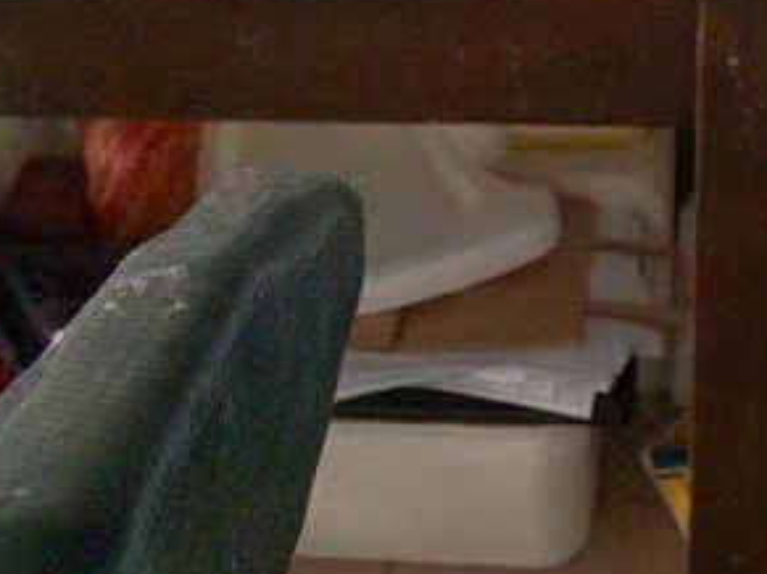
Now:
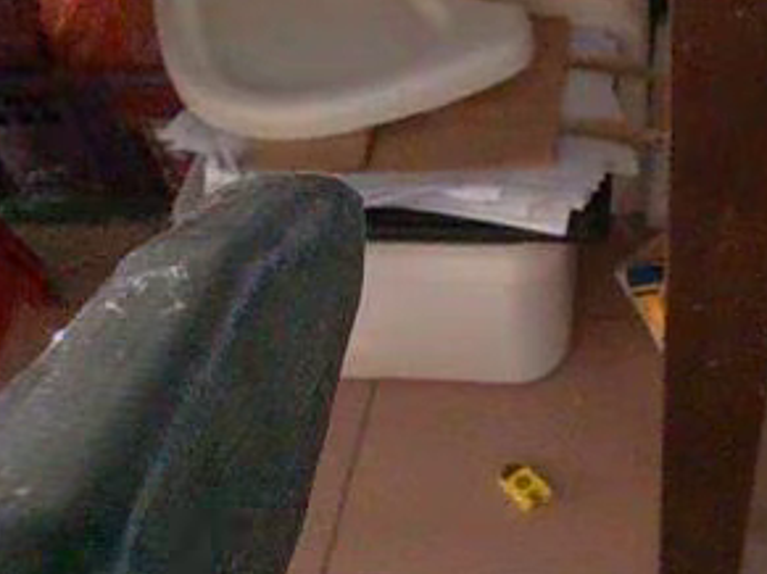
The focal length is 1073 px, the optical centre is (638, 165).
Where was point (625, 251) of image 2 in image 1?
[649, 434]
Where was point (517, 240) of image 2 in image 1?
[541, 423]
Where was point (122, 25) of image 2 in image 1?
[164, 200]
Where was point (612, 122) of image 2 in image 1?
[638, 304]
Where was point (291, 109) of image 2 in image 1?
hidden
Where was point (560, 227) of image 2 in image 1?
[584, 410]
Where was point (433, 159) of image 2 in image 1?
[461, 340]
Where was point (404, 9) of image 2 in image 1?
[437, 190]
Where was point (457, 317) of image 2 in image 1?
[479, 499]
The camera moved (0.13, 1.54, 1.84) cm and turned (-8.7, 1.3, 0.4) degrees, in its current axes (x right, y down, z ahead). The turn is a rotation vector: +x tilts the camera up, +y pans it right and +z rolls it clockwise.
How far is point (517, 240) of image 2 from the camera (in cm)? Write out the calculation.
Match in image 1: (541, 423)
Lens distortion: small
With the camera's turn undone = (541, 423) rotated by (8.7, -1.3, -0.4) degrees = (520, 257)
Parallax in y = 257 - 240 = 17 px
Pixels from centre = 257 - 165 = 92 px
Depth = (focal length * move down - pixels from centre * move ahead) / parallax = (1073 * 1.54 - 92 * 1.84) / 17 = (1652.42 - 169.28) / 17 = 1483.14 / 17 = 87.2 cm
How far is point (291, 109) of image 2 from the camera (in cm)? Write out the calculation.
Match in image 1: hidden, so can't triangulate
Depth by eye: about 85.7 cm
